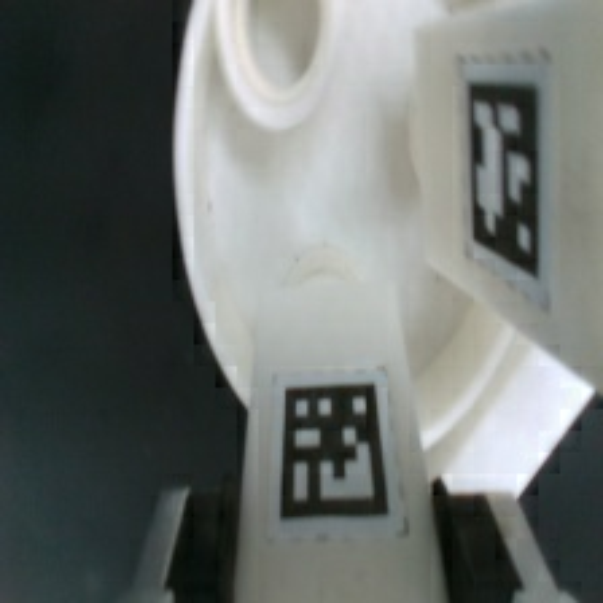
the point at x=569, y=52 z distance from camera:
6.6 cm
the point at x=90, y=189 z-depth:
14.5 cm
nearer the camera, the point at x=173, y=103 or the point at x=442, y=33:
The point at x=442, y=33
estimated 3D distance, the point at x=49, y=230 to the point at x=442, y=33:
13.2 cm
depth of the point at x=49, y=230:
14.8 cm
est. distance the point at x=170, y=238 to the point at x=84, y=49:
4.2 cm
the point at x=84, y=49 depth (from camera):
13.7 cm
